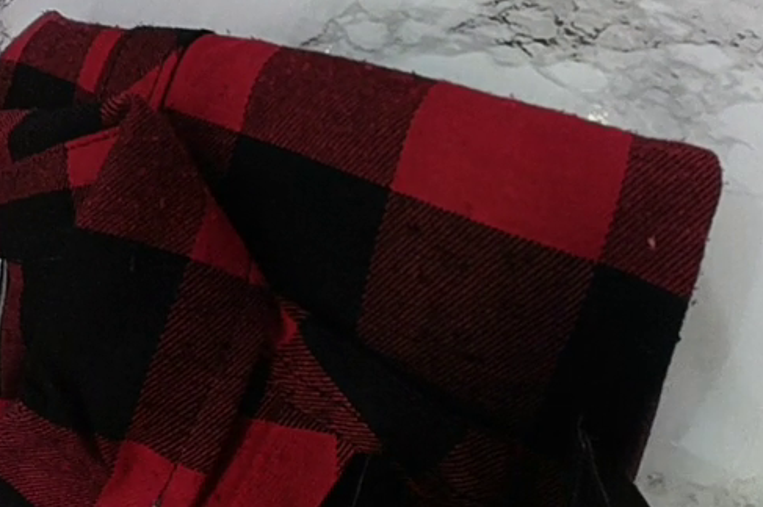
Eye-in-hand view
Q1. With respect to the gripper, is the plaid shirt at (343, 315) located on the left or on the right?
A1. left

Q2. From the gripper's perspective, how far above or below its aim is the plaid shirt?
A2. up by 0.9 inches

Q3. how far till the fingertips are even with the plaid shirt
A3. 0.8 inches

